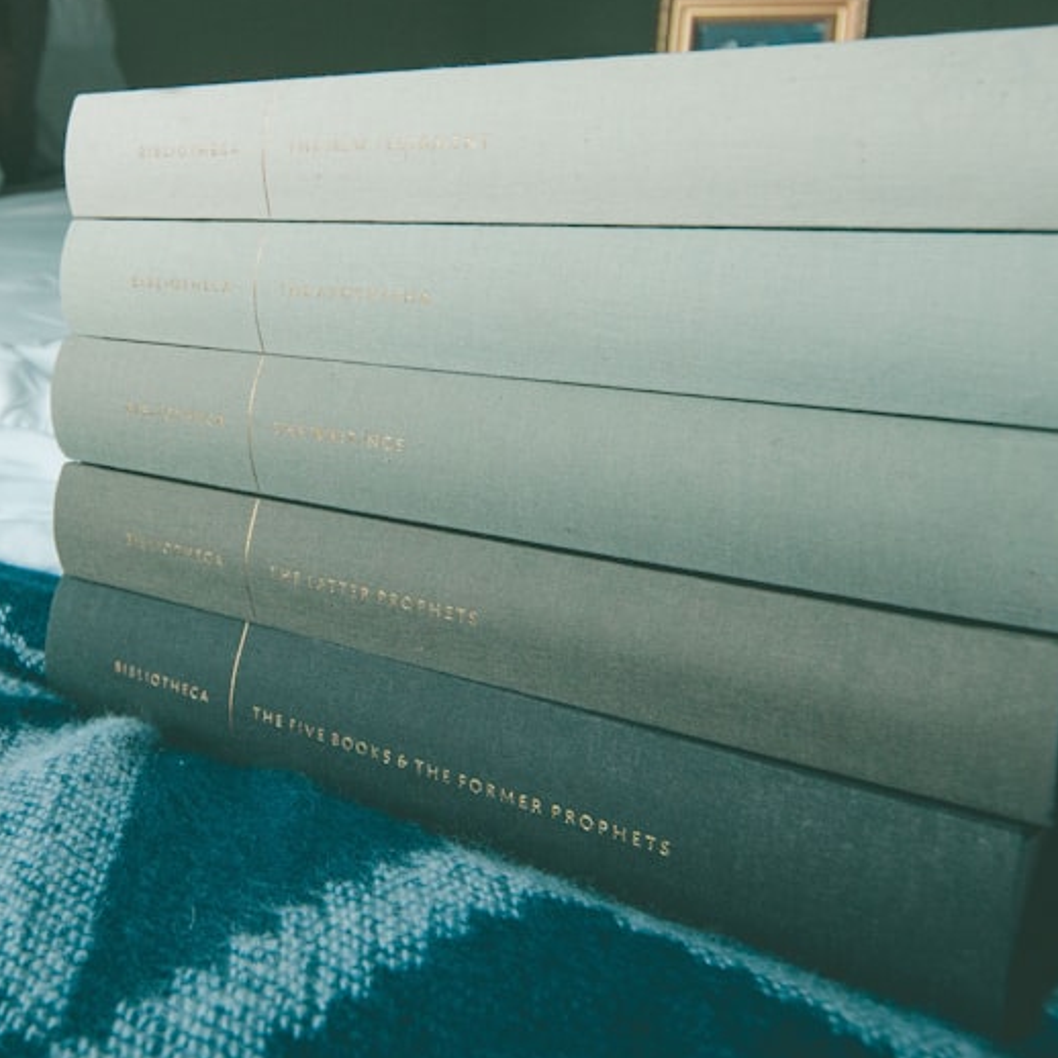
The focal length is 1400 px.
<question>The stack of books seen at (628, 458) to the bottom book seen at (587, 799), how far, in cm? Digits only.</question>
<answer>7</answer>
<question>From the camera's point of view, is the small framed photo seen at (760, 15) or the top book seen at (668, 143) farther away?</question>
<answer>small framed photo</answer>
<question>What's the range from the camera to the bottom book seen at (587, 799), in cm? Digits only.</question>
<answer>28</answer>
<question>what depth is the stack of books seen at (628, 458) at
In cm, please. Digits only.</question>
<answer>28</answer>
